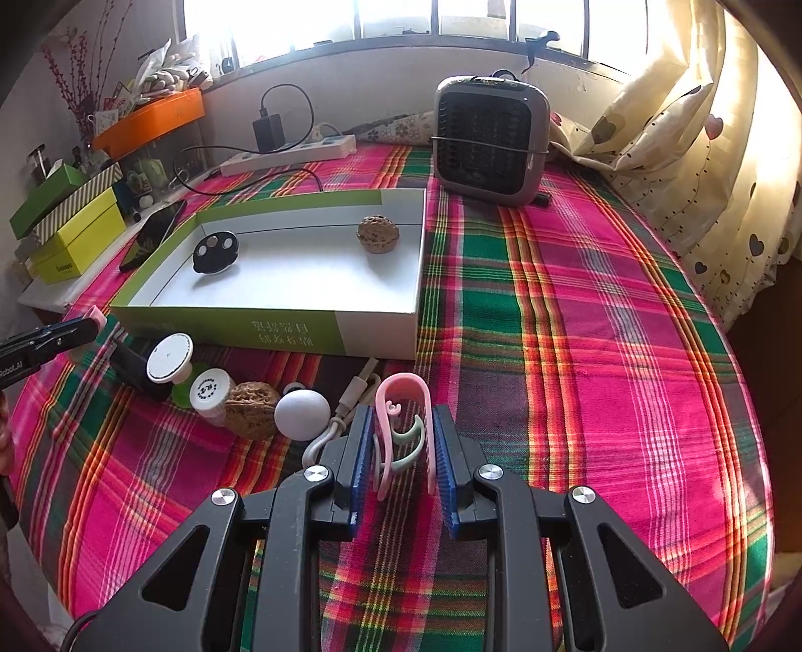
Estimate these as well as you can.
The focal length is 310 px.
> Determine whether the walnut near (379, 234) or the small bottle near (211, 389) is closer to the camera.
small bottle
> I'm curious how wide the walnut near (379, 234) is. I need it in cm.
3.1
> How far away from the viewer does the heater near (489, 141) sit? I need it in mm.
239
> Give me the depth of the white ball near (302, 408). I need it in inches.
4.9
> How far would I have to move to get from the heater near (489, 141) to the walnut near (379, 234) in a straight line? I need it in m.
0.150
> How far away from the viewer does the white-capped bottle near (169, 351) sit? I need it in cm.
13.7
